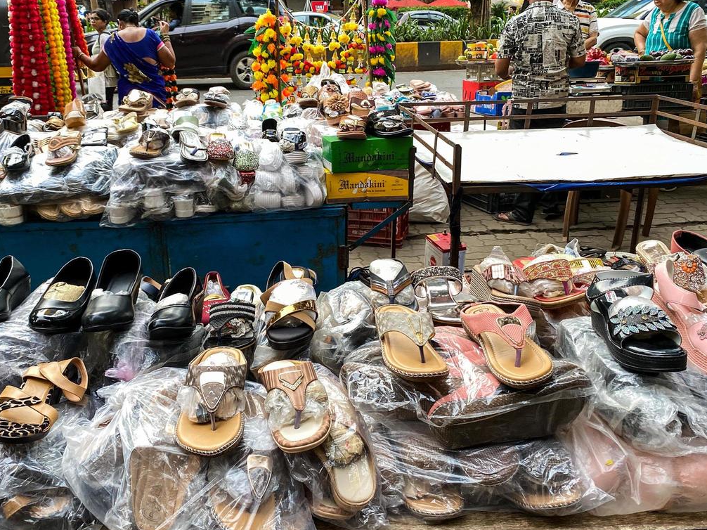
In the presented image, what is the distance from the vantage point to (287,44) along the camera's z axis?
6.17 m

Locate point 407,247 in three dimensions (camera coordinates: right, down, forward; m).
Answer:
(0.42, -0.14, 5.20)

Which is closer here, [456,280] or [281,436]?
[281,436]

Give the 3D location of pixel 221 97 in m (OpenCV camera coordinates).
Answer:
(-0.96, -1.21, 4.67)

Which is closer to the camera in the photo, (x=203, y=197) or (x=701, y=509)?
(x=701, y=509)

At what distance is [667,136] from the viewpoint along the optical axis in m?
4.75

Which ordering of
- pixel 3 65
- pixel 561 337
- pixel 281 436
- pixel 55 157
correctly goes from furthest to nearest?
1. pixel 3 65
2. pixel 55 157
3. pixel 561 337
4. pixel 281 436

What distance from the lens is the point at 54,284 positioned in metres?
2.07

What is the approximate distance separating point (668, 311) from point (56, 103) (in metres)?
5.59

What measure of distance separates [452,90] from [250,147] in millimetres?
9572

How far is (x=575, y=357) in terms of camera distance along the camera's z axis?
1.90m

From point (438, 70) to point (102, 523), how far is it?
1539 centimetres

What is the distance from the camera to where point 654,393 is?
1.68 metres

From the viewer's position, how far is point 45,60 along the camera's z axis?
222 inches

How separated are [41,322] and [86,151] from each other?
1.75 metres

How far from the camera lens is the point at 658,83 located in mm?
5819

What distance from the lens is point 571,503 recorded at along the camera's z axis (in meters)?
1.59

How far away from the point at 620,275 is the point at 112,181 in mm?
2370

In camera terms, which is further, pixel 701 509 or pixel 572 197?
pixel 572 197

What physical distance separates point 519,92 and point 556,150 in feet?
3.62

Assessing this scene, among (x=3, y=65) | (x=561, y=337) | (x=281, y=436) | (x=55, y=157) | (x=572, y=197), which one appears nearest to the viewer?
(x=281, y=436)

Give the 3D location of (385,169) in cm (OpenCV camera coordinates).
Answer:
(17, -51, 351)

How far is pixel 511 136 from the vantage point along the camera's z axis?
4773 millimetres
